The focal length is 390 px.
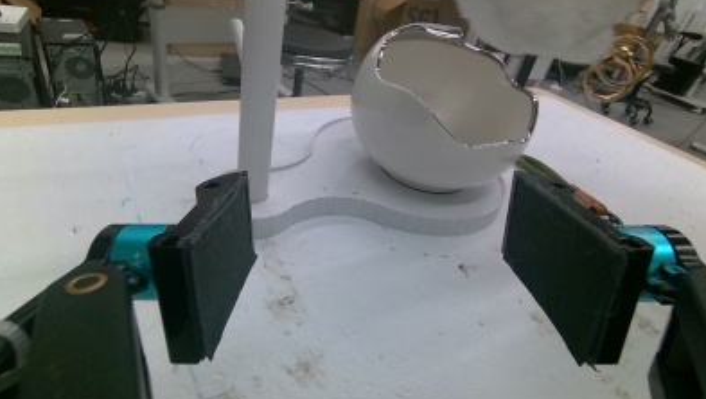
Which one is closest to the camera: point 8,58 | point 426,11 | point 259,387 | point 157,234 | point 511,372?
point 157,234

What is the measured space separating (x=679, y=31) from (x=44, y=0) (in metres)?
5.151

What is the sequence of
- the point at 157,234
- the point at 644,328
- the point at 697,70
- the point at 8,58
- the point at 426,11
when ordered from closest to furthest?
1. the point at 157,234
2. the point at 644,328
3. the point at 8,58
4. the point at 426,11
5. the point at 697,70

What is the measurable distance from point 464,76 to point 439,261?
168 mm

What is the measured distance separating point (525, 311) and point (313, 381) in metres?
0.137

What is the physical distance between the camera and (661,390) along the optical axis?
0.227ft

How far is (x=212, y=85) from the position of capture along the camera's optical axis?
6.722ft

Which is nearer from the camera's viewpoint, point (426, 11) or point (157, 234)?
point (157, 234)

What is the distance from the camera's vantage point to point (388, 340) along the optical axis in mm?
200

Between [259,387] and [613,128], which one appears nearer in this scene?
[259,387]

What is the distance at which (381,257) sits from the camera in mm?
250

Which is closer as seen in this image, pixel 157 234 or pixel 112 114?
pixel 157 234

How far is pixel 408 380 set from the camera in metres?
0.184

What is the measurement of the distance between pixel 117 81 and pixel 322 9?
153.7 cm

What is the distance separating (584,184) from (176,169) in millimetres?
391

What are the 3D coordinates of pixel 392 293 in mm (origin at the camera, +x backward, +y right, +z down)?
(-227, 23, 55)

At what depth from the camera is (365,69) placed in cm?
27.5

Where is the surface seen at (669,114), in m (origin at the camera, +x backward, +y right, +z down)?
(-3.595, 2.897, -0.783)

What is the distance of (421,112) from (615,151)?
1.329 feet

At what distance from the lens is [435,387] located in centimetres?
18.4

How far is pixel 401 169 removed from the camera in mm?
282

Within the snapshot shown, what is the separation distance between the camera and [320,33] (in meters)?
1.276

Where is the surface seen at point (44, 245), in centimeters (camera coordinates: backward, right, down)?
(-20.4, -16.5, 2.5)
